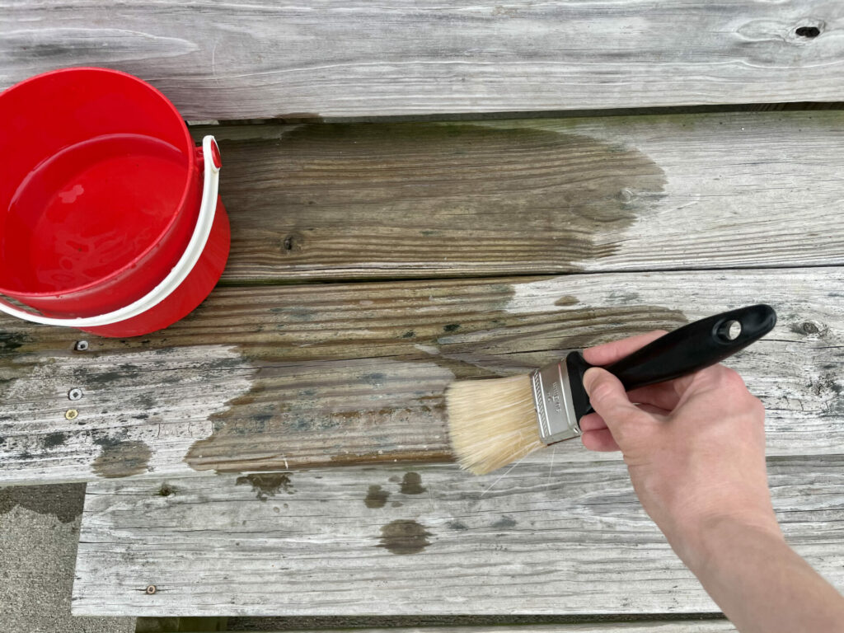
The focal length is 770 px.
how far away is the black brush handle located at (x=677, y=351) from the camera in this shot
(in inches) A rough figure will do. 16
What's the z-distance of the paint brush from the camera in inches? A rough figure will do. 19
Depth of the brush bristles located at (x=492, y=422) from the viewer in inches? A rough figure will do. 20
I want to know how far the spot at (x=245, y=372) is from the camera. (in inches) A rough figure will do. 22
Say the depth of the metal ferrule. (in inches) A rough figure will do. 19
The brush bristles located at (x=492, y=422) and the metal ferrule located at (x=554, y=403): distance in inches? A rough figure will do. 2
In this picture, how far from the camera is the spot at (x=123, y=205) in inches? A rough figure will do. 22
